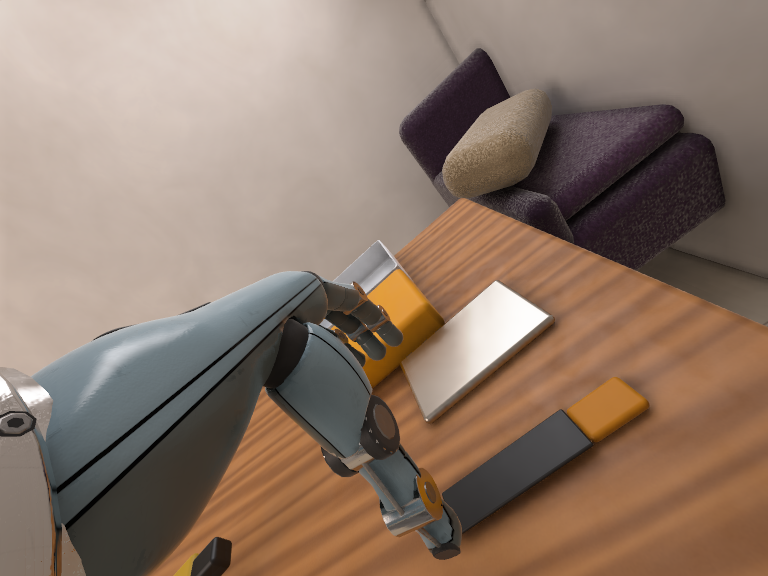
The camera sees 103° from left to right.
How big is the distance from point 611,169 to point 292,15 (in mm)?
1261

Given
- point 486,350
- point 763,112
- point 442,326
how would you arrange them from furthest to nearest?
point 763,112 > point 442,326 > point 486,350

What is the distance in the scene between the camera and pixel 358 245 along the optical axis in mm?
1622

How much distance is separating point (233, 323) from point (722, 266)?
1.340 m

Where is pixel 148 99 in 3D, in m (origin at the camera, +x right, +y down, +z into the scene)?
(-0.934, -0.748, 1.215)

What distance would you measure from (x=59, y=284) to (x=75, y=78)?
2.992 ft

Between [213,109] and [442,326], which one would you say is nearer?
[442,326]

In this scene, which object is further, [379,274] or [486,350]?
[379,274]

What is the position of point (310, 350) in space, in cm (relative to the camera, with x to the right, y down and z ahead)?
(-2.5, 2.1, 10.3)

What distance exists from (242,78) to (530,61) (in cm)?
107.8

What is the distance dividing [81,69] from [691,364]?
1.856 metres

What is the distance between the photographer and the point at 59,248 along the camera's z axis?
1389 millimetres

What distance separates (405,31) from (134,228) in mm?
1468

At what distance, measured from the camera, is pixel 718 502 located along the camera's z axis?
0.177 metres

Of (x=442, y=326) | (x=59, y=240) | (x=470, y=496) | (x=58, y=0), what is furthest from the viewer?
(x=59, y=240)

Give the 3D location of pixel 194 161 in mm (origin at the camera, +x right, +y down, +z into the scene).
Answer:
(-824, -550, 1332)

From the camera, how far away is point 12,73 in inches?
43.97

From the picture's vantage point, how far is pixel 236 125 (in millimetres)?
1301

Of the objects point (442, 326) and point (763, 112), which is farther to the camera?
point (763, 112)

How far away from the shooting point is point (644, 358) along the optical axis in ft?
0.814

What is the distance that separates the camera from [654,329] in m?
0.257

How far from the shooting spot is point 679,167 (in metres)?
0.707

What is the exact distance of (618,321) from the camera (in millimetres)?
281
